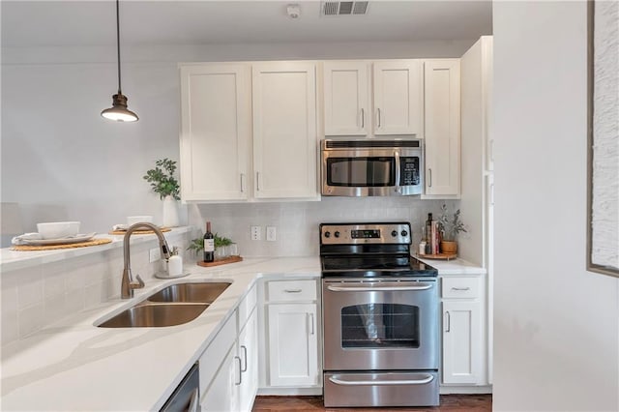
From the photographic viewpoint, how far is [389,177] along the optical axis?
7.59ft

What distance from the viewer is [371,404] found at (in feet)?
6.73

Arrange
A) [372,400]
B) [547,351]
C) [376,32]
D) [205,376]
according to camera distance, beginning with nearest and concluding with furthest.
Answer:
[547,351], [205,376], [372,400], [376,32]

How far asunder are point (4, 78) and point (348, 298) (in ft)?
11.2

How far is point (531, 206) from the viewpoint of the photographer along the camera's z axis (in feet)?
2.81

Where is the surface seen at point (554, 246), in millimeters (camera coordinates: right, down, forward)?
(614, 101, 775)

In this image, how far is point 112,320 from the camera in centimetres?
135

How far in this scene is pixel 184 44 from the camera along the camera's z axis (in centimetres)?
267

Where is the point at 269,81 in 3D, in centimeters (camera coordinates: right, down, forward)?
(-30, -94, 233)

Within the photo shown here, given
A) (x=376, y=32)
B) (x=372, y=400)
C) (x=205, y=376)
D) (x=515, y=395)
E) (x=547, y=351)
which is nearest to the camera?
(x=547, y=351)

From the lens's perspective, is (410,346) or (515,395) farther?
(410,346)

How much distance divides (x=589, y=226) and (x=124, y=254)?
1.78 m

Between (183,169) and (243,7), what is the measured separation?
1235mm

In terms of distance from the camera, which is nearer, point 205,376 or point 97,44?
point 205,376

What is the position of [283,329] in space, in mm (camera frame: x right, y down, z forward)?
(-176, 845, 2121)

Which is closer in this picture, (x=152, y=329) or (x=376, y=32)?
(x=152, y=329)

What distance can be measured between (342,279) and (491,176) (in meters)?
1.20

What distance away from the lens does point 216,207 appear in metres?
2.67

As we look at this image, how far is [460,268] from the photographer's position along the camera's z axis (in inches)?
82.7

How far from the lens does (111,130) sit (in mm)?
2725

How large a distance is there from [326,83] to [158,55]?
1.55 metres

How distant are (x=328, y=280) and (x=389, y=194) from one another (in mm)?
794

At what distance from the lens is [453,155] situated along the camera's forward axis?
7.64ft
